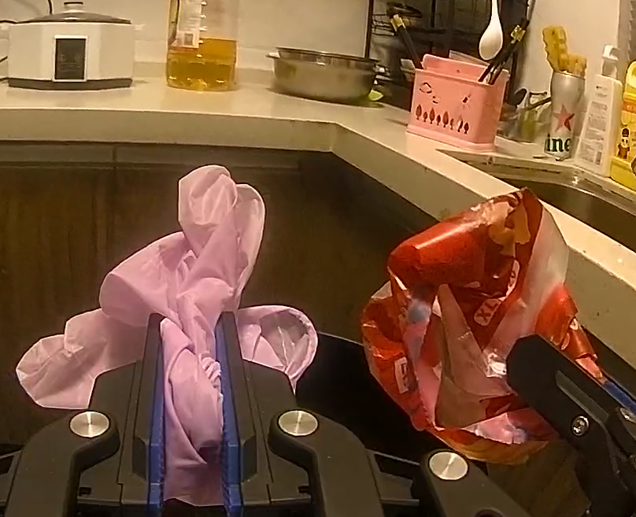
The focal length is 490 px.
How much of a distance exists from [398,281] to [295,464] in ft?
0.25

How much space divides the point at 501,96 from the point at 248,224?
731 mm

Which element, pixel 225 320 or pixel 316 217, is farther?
pixel 316 217

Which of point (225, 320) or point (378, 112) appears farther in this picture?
point (378, 112)

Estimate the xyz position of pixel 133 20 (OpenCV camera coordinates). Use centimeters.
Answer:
(-43.5, -59.4, 103.9)

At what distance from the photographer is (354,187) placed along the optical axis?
753mm

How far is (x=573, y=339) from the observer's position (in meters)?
0.14

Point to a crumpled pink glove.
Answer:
(187, 266)

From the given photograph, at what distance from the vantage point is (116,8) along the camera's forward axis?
1009 mm

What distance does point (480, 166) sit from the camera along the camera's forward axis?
2.400ft

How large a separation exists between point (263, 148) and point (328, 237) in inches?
7.37

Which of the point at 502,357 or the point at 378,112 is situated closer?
the point at 502,357

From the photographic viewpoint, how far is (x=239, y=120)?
69.7 centimetres

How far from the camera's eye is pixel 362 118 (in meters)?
0.87

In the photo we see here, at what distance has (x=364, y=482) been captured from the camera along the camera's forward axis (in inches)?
2.84

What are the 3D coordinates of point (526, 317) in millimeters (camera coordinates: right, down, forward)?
(70, 20, 150)

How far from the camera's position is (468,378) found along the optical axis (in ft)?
0.48

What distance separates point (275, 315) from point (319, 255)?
0.71 m
